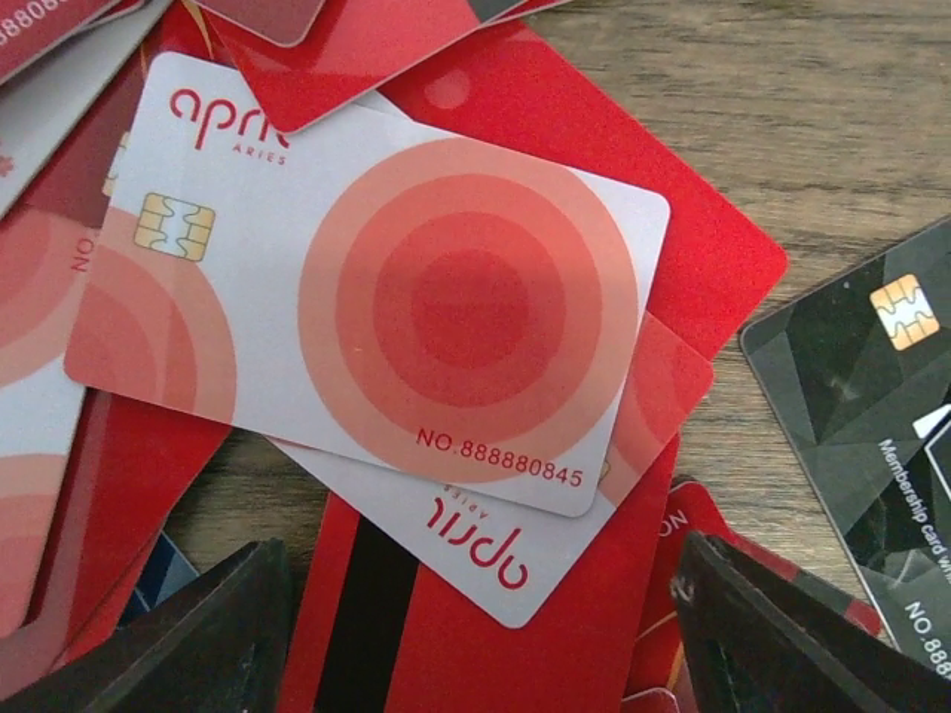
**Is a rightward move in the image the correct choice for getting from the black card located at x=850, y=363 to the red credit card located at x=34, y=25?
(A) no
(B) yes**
A

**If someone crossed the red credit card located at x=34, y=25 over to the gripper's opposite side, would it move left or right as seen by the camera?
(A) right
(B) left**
A

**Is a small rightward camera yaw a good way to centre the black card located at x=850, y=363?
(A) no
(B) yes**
B

